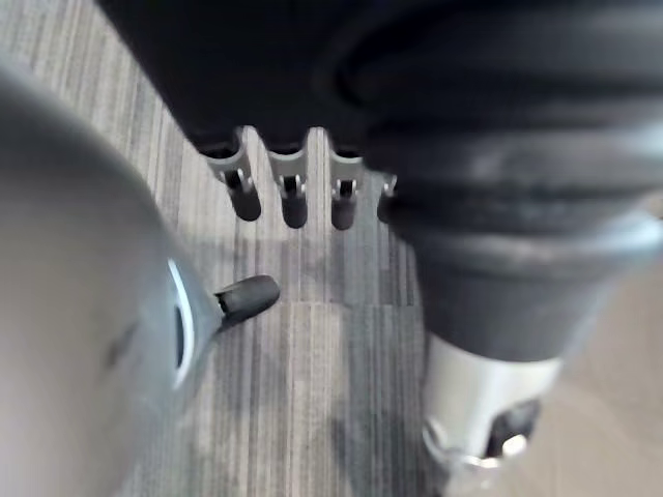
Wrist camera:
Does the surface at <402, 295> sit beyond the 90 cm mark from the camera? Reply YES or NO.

NO

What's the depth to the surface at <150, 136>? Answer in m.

0.569 m

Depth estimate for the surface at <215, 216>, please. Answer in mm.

571 mm

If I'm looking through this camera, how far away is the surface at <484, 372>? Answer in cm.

6.1 cm

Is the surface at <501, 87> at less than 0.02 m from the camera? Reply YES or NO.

NO

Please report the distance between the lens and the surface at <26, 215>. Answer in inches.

5.4 in

